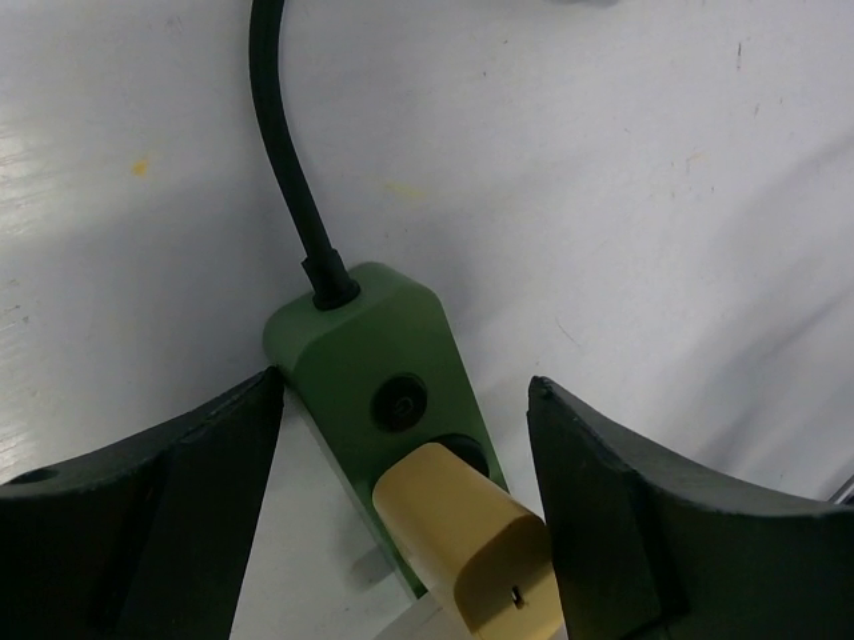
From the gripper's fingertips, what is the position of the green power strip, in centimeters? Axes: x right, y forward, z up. [-0.7, -1.2, 0.5]
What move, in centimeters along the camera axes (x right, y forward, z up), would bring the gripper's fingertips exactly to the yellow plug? [1.8, -3.6, -3.2]
